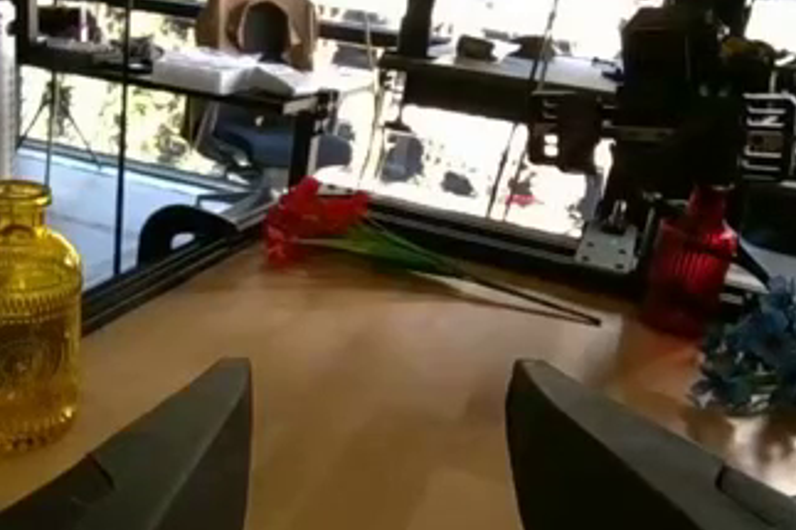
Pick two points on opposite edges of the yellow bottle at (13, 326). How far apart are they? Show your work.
Actual size ≈ 13.1 cm
Edges: (13, 181), (13, 449)
Size in pixels = 449 − 181 = 268 px
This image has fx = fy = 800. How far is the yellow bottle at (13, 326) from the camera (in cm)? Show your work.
Distance = focal length × actual size / size in pixels = 800 × 13.1 / 268 = 39.1 cm
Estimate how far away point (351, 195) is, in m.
0.810
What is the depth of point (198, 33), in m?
3.359
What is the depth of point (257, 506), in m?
0.382
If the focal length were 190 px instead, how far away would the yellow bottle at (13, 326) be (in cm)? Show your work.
Distance = focal length × actual size / size in pixels = 190 × 13.1 / 268 = 9.3 cm
